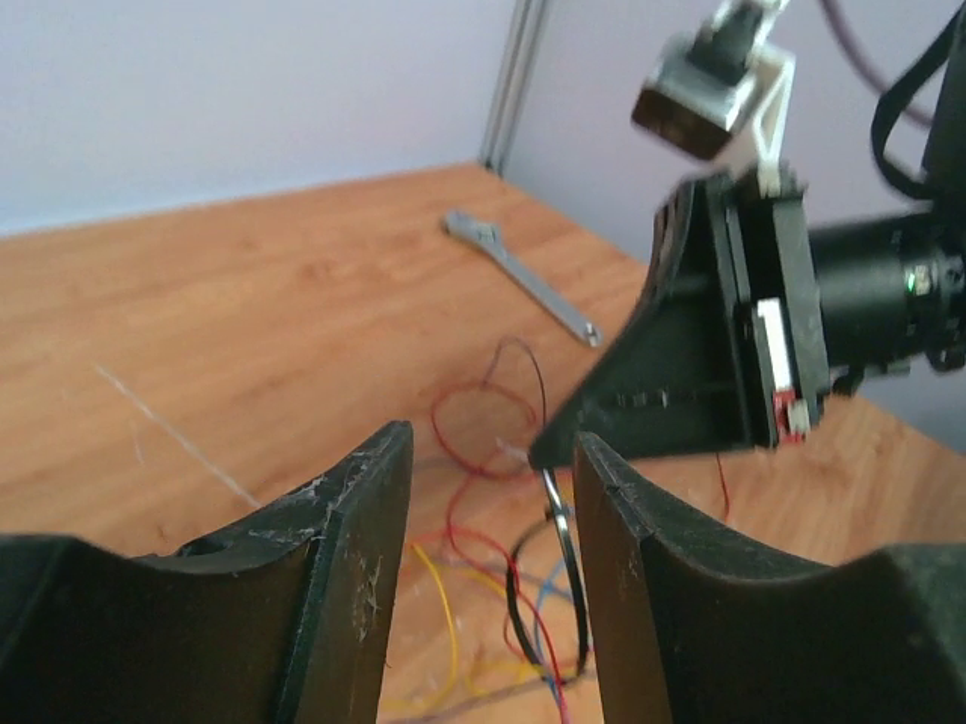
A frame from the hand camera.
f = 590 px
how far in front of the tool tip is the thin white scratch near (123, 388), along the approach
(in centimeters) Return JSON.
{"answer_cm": 15.2}
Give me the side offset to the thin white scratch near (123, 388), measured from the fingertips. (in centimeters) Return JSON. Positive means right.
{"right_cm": -24.9}
